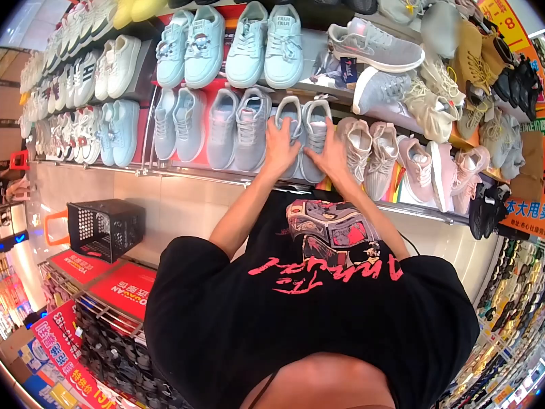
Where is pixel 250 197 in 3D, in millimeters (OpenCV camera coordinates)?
(-48, -16, 453)

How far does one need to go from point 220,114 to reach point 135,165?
404 mm

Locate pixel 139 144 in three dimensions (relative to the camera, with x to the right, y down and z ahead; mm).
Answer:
(-483, -216, 625)

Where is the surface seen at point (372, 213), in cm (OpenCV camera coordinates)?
(21.5, 2.0, 41.5)

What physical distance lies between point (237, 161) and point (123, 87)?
474 mm

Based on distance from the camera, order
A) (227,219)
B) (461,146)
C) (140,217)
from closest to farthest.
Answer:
(227,219) → (461,146) → (140,217)

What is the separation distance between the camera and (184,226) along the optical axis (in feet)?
5.527

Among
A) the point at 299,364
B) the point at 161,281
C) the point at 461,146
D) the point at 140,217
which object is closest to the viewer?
the point at 299,364

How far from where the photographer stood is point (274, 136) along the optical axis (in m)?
0.481

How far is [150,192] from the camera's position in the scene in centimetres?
151.4

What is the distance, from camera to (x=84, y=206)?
1.057 m

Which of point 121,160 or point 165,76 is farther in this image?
point 121,160

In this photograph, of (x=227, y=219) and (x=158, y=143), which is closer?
(x=227, y=219)

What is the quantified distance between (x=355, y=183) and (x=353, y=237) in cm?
17.8

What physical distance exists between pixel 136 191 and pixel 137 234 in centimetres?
38.2

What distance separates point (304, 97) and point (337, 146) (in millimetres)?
192

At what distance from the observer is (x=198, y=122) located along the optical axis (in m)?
0.589

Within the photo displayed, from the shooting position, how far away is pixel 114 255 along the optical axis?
1.124 metres

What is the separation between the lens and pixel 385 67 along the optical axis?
350mm

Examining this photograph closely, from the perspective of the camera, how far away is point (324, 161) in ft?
1.611

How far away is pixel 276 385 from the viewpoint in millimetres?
127

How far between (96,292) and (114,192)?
0.947 meters

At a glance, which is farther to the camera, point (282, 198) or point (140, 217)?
point (140, 217)
